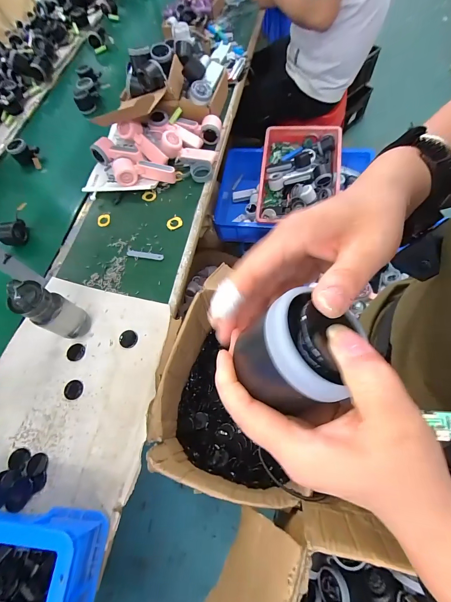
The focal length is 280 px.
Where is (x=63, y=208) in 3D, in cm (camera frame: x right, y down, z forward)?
(-70.3, -40.0, 120.1)

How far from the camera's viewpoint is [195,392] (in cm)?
73.7

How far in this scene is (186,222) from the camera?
2.353 ft

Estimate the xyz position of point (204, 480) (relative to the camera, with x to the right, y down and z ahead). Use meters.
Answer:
(-0.037, 0.320, 0.493)

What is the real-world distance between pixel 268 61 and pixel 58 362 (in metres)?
1.453

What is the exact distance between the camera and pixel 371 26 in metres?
0.990

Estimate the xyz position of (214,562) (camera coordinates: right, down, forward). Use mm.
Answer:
(-40, 937, 989)

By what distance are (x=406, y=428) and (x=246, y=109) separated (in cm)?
142.1

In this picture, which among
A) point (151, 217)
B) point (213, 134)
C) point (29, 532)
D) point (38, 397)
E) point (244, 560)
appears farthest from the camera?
point (213, 134)

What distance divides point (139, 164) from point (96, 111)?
1.427ft

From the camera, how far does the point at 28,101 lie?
1018mm

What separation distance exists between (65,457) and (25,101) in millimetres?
1224

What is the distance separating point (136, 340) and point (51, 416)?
215mm

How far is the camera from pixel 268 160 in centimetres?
116.3

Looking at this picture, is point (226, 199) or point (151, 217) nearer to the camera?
point (151, 217)

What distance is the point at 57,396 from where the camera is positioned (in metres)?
0.555

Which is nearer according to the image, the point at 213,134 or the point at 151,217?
the point at 151,217

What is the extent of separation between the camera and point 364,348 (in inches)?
4.82

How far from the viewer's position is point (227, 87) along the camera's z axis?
3.036 feet

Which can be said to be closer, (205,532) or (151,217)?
(151,217)

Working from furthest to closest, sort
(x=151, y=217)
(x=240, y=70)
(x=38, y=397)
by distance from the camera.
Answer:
(x=240, y=70) > (x=151, y=217) > (x=38, y=397)

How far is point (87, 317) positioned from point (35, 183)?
804 millimetres

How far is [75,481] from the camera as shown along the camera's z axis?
48.4cm
